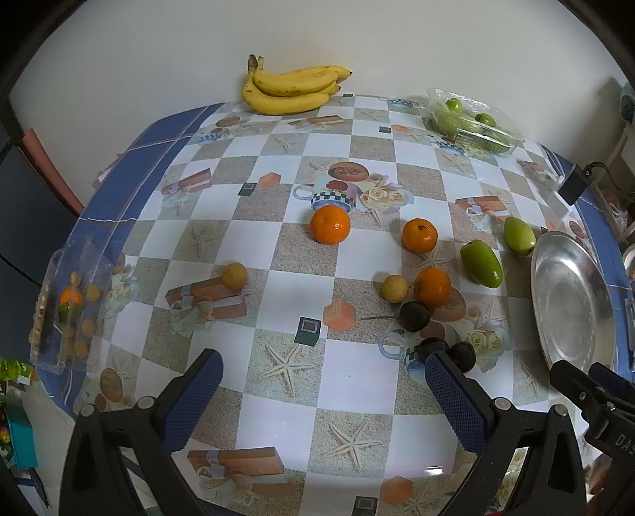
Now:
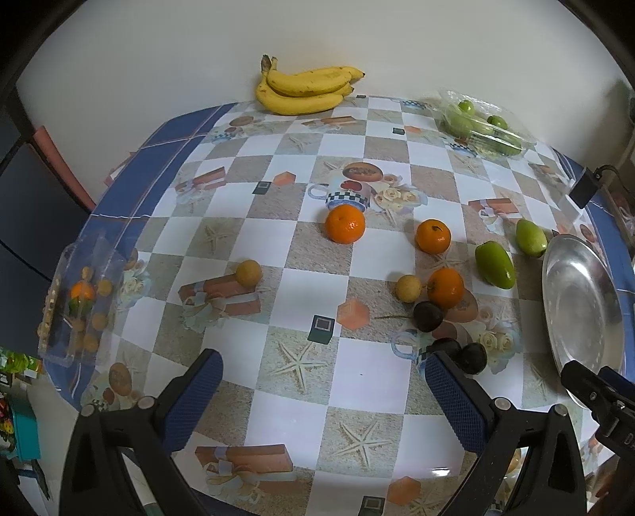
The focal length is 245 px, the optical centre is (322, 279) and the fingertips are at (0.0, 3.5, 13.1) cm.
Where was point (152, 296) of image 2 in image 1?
[140, 301]
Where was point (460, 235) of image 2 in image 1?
[447, 234]
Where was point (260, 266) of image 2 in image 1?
[246, 268]
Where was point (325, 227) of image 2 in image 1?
[310, 228]
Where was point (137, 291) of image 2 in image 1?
[125, 295]
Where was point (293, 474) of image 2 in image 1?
[285, 476]
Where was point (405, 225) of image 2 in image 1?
[391, 225]
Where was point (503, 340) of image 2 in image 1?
[492, 338]
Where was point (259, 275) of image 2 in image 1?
[245, 278]
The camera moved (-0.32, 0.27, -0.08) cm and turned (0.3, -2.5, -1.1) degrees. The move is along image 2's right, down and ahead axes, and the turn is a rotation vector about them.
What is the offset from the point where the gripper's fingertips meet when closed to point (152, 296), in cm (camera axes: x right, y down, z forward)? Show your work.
Match in image 1: (140, 301)
Lens distortion: too large to triangulate
Depth by eye: about 24.4 cm
Right of the camera: about -20.6 cm
Down from the camera: about 2.1 cm
From the fingertips = (right, down, depth) - fingertips = (-20.6, 2.1, 24.4) - (0.0, 3.5, 13.1) = (-20.6, -1.4, 11.3) cm
Between the fingers? no
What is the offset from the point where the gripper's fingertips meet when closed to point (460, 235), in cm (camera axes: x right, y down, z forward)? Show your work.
Match in image 1: (447, 234)
Lens distortion: too large to triangulate
Depth by eye: about 24.6 cm
Right of the camera: about 16.0 cm
Down from the camera: about -5.0 cm
From the fingertips = (right, down, depth) - fingertips = (16.0, -5.0, 24.6) - (0.0, 3.5, 13.1) = (16.0, -8.5, 11.5) cm
Between the fingers? no
